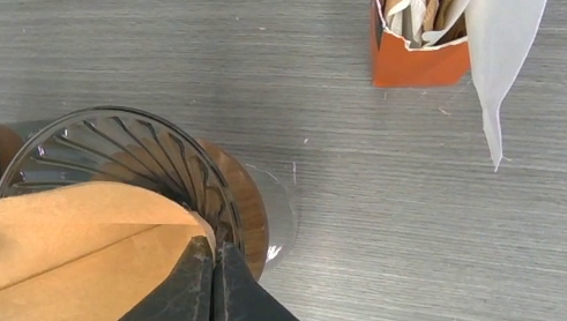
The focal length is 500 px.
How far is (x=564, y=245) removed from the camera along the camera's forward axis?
0.341m

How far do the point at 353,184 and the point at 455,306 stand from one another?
107mm

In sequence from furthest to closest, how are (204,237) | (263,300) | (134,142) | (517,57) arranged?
1. (134,142)
2. (517,57)
3. (204,237)
4. (263,300)

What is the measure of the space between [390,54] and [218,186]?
0.462 feet

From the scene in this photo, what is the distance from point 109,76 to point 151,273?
0.288m

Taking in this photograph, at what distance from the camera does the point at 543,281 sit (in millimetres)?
342

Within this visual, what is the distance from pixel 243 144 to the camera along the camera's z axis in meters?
0.382

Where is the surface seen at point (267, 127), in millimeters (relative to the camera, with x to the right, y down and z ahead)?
(-13, -24, 380)

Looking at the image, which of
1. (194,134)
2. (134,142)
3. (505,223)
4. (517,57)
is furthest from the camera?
(194,134)

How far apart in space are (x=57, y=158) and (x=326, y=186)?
21.2cm

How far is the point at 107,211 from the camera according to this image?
158 mm

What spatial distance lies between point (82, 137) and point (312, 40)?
0.223 meters

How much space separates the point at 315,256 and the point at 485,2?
0.216m

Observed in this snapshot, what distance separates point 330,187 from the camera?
0.369m

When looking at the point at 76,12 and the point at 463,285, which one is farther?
the point at 76,12

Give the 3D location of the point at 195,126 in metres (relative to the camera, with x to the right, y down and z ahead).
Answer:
(-0.070, -0.027, 0.390)

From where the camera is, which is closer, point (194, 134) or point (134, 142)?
point (134, 142)

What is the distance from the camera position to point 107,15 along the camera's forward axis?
16.08 inches

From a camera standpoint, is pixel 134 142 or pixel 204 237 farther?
pixel 134 142

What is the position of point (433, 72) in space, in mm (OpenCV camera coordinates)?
(89, -53, 317)

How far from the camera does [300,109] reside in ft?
1.234

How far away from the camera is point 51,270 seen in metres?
0.166

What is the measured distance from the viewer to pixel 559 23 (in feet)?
1.147
